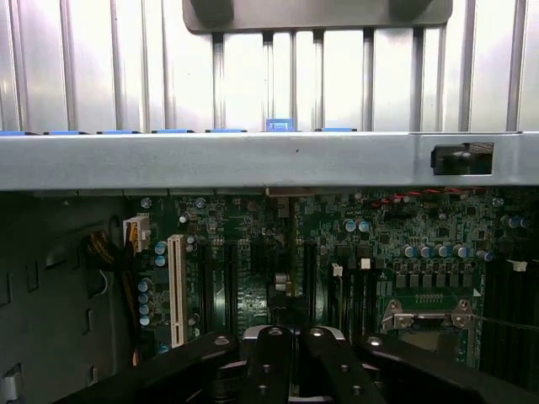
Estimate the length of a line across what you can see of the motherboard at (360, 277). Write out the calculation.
True size ≈ 27.2 cm
Endpoints: (139, 277), (484, 277)
Size in the image = 484 − 139 = 345 px
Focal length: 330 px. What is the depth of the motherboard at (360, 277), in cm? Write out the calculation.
Distance = focal length × true size ÷ size in the image = 330 × 27.2 ÷ 345 = 26.0 cm
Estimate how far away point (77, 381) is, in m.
0.193
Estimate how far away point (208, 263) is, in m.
0.257
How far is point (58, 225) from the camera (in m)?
0.175
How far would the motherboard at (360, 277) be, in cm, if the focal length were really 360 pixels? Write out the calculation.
Distance = focal length × true size ÷ size in the image = 360 × 27.2 ÷ 345 = 28.4 cm
